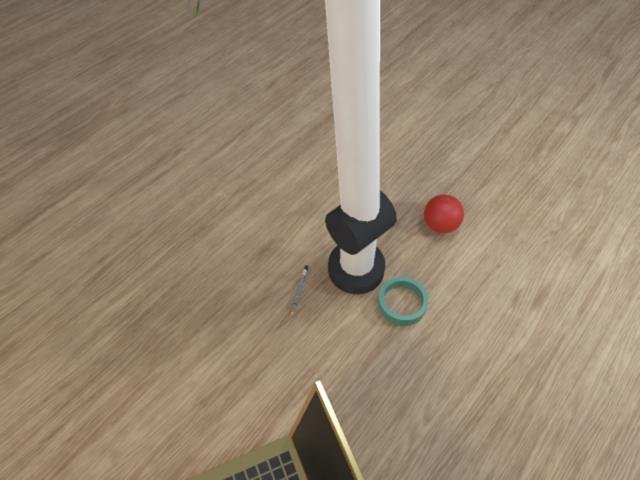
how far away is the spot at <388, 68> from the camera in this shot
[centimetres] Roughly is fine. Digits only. 145
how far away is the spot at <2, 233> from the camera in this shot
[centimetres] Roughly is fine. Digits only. 112
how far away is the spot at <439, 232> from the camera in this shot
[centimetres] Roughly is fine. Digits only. 109
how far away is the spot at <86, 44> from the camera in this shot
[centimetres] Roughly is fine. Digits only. 152
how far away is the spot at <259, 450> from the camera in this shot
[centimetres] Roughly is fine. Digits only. 85
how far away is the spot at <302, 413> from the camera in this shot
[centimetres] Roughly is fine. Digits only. 79
